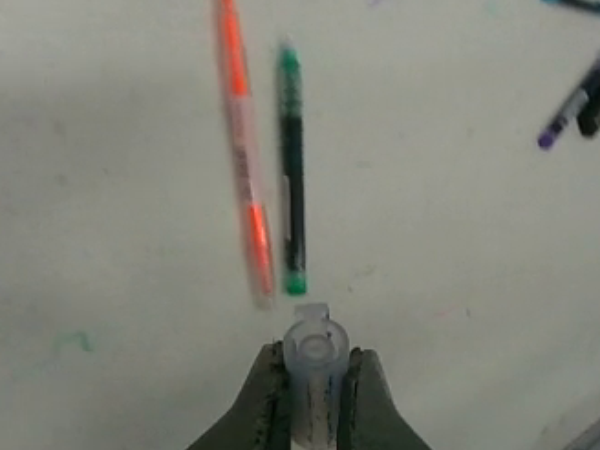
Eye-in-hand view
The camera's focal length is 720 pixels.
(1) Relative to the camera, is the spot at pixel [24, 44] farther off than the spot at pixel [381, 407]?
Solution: Yes.
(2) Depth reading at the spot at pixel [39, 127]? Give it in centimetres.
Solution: About 26.3 centimetres from the camera.
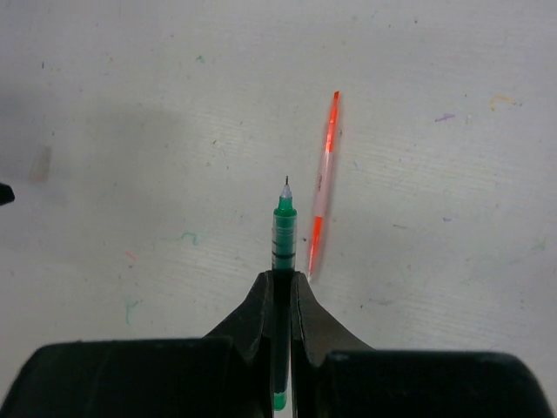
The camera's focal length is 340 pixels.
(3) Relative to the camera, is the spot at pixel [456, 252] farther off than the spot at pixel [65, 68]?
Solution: No.
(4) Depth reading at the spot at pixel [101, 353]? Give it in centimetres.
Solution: About 3.4 centimetres from the camera.
